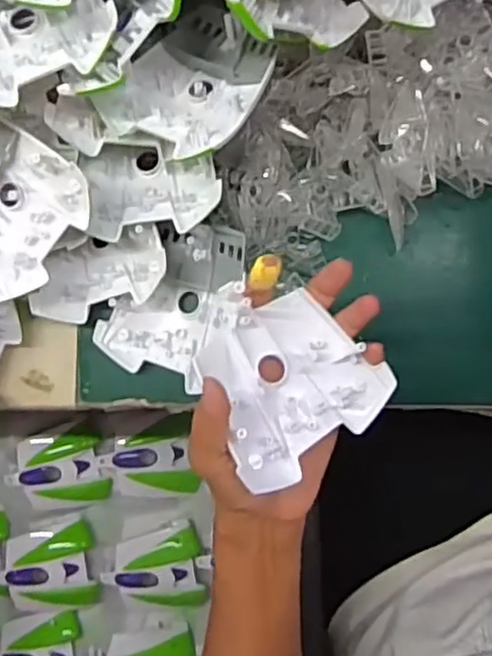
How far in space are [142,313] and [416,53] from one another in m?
0.248

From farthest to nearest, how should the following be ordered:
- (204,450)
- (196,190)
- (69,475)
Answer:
1. (69,475)
2. (196,190)
3. (204,450)

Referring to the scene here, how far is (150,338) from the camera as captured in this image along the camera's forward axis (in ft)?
1.507

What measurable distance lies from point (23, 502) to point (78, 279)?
1.185ft

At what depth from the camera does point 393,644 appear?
50.4 centimetres

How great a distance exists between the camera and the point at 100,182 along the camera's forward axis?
44.0 cm

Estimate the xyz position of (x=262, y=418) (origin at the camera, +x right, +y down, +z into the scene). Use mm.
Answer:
(9, 50, 369)

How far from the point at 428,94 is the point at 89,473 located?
50.9 cm

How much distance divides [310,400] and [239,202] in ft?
0.478

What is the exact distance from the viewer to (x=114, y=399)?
1.548 ft

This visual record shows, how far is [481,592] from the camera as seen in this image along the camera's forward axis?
1.556 ft

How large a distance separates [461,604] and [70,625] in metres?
0.433

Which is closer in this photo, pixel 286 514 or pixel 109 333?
pixel 286 514

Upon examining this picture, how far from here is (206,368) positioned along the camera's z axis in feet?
1.177

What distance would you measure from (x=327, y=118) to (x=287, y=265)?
0.102m

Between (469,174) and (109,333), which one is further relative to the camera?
(109,333)

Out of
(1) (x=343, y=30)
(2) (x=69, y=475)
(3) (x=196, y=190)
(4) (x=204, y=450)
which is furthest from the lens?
(2) (x=69, y=475)

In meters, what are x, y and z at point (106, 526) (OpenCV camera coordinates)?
(-0.150, 0.212, 0.719)

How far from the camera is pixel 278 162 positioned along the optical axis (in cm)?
43.2

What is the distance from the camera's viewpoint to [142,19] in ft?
1.208

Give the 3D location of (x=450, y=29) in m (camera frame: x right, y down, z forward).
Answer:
(0.126, -0.184, 0.397)

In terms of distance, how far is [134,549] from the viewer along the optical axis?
0.707m
